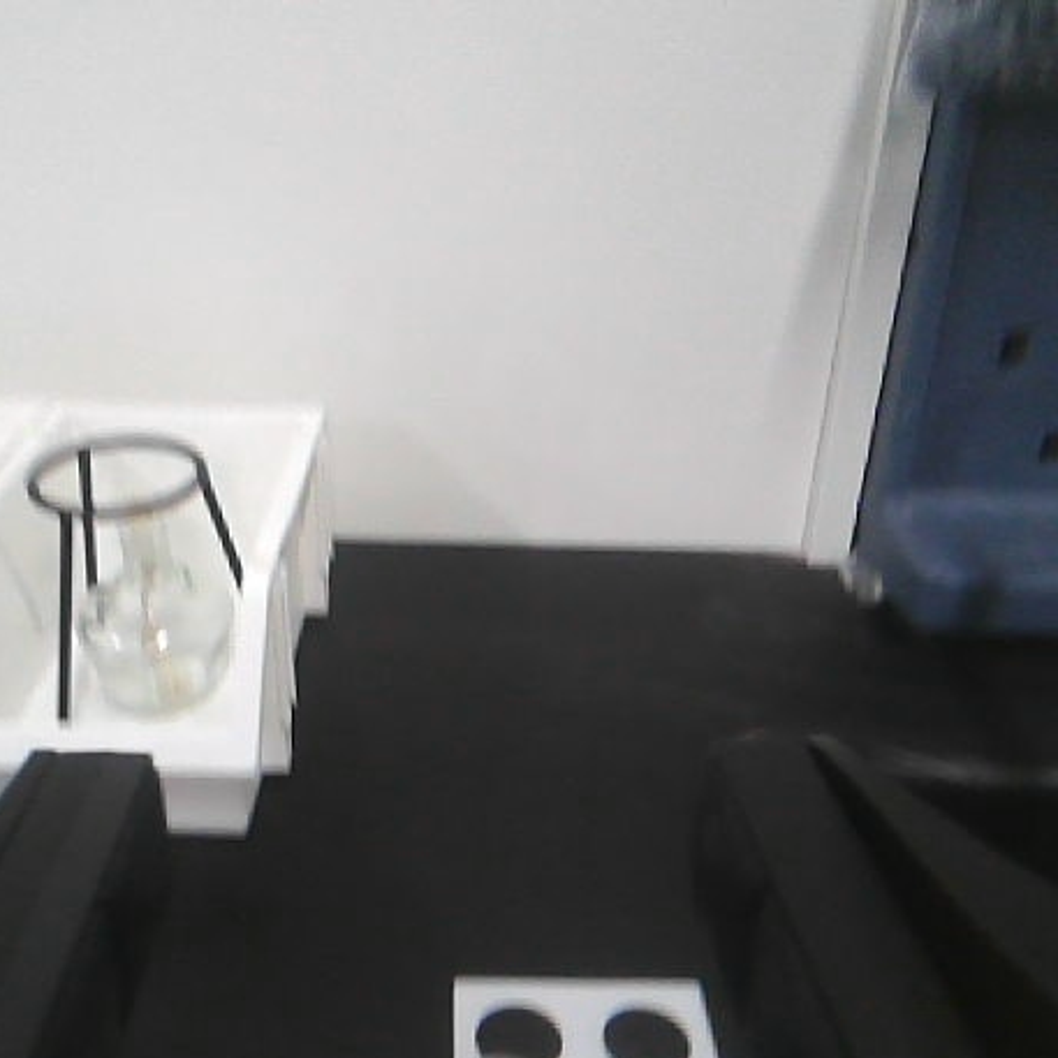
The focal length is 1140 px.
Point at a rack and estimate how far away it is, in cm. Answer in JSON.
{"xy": [582, 1038], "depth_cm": 30.2}
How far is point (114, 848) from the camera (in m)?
0.094
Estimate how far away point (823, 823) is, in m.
0.096
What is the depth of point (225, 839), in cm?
50.2
